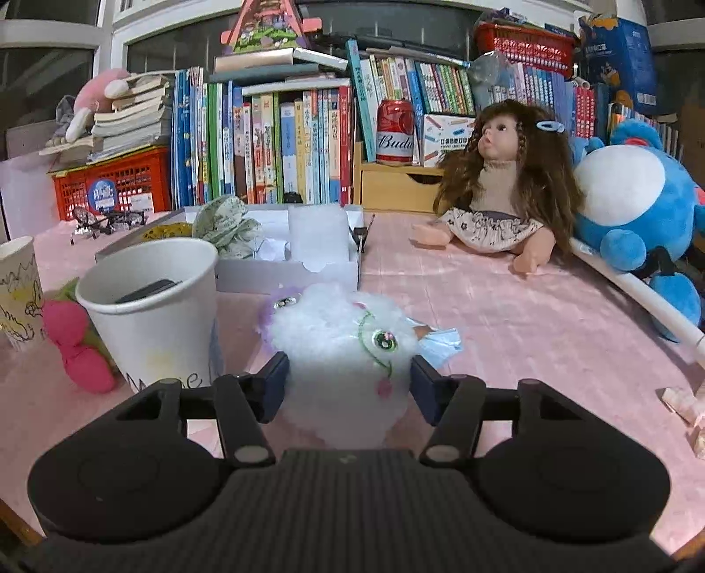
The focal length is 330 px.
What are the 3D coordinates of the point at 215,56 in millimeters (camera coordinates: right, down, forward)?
(-385, -646, 722)

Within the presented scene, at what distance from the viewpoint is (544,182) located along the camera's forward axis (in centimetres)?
33.6

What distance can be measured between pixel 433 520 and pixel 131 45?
1163 millimetres

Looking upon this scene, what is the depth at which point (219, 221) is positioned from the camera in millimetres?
370

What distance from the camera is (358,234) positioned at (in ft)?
1.183

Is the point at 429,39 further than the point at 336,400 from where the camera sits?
Yes

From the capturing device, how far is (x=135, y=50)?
64.4cm

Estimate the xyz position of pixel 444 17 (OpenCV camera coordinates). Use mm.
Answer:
(245, -679, 617)

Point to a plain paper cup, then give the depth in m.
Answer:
[154, 309], 0.112 m

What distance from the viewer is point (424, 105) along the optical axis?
0.556m

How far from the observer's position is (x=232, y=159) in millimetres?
583

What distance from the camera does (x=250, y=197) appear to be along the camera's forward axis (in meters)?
0.619

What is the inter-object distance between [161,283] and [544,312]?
12.27 inches

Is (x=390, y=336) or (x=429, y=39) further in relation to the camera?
(x=429, y=39)

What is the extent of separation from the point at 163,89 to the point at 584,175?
29.30 inches

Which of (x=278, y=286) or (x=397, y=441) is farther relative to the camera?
(x=278, y=286)

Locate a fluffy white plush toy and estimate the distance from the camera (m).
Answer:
(344, 353), 0.126 m

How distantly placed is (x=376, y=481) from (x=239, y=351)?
0.193 m

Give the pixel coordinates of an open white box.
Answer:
(282, 260)

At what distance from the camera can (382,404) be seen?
12.4 centimetres
